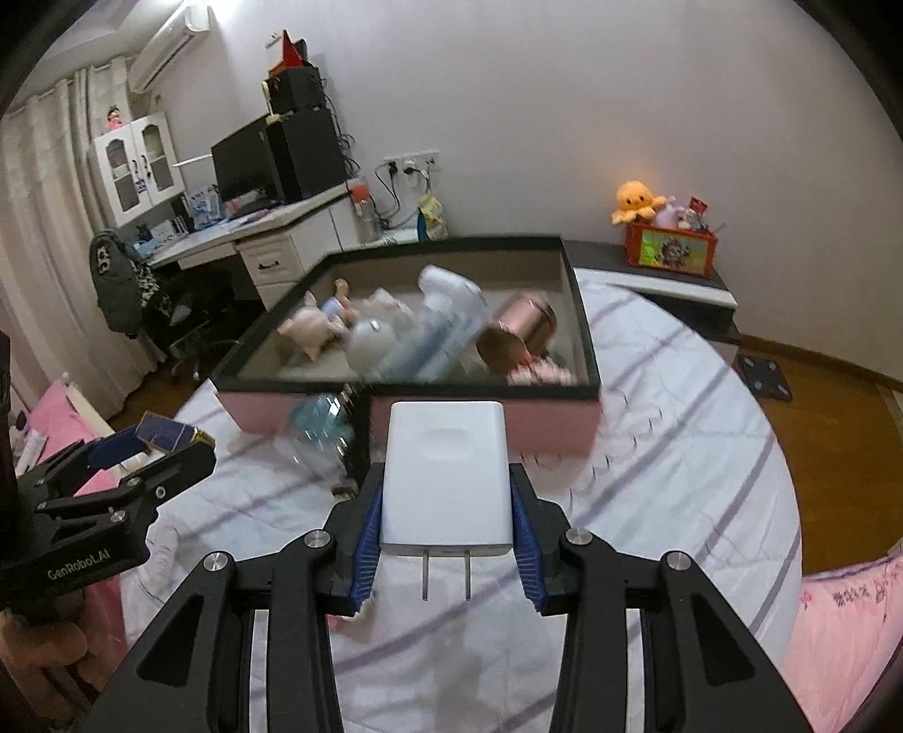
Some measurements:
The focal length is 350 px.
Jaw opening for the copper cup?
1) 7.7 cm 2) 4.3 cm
2)
